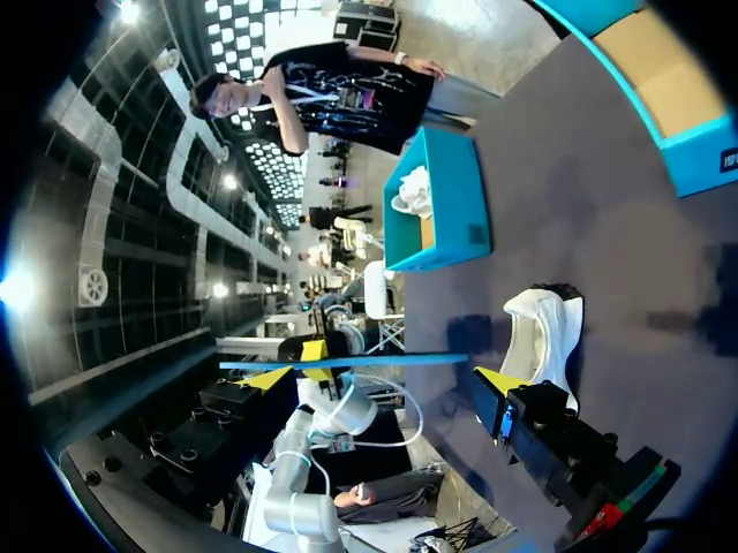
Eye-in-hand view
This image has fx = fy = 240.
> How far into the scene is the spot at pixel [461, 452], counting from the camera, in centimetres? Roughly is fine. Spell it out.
Fifty-five centimetres
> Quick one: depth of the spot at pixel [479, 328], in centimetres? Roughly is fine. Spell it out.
Fifty-four centimetres
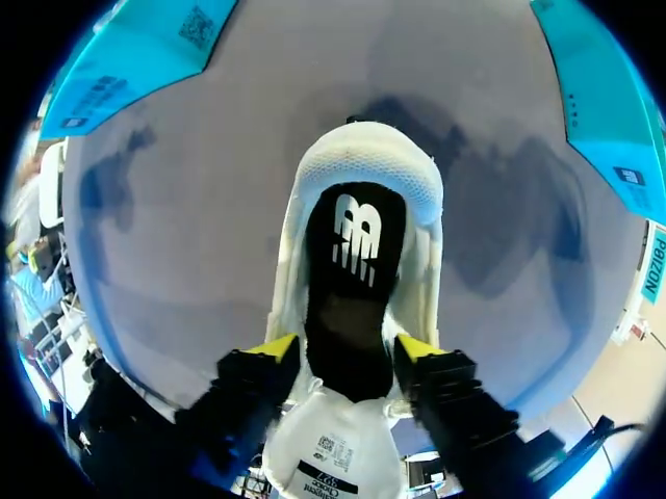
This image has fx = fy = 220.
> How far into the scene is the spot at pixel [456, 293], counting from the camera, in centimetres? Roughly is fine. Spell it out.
Nineteen centimetres
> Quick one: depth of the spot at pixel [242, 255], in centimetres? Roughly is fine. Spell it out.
Eighteen centimetres
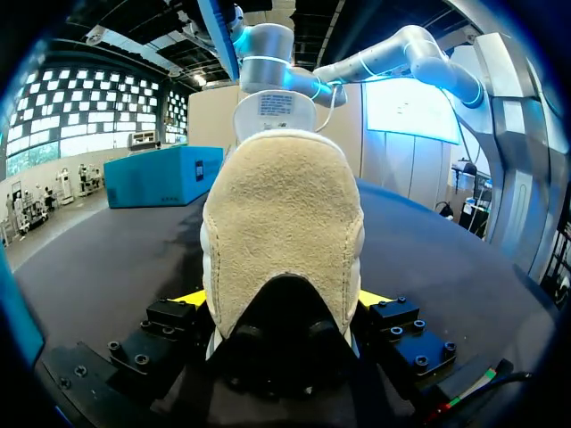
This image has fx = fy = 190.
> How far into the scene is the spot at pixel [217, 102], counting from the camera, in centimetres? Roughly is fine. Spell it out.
Two hundred nineteen centimetres
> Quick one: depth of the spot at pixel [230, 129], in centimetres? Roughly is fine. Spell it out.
Two hundred thirty centimetres
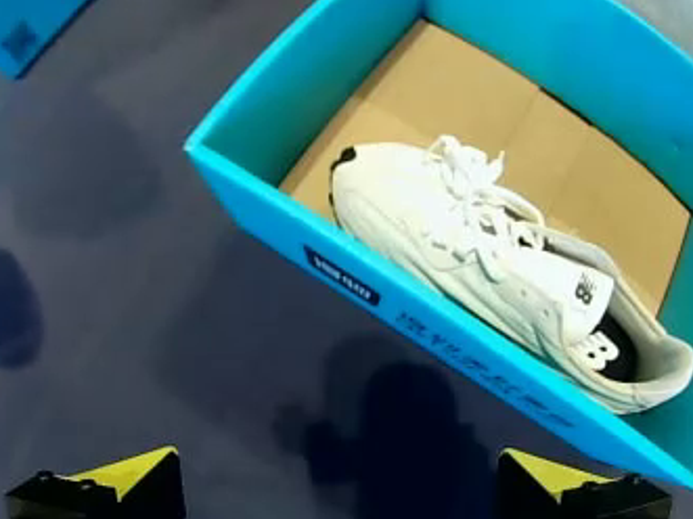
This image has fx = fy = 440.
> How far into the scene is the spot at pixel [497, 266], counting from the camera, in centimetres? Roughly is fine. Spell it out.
Twenty-five centimetres
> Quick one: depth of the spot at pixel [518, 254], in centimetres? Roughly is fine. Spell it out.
Twenty-five centimetres
